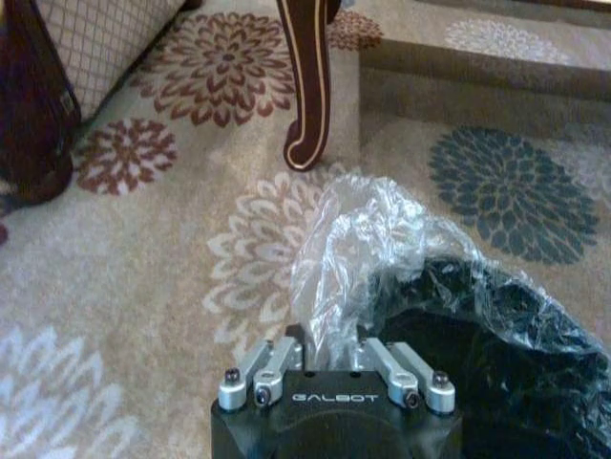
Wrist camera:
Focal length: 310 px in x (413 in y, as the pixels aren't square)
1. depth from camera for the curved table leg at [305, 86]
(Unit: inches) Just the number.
23.7
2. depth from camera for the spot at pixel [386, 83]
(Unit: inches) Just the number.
38.2
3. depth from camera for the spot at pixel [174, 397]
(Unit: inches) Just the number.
17.1
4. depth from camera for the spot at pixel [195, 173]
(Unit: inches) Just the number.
27.0
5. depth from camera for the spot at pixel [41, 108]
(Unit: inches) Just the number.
21.9
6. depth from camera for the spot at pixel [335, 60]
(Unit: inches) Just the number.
40.6
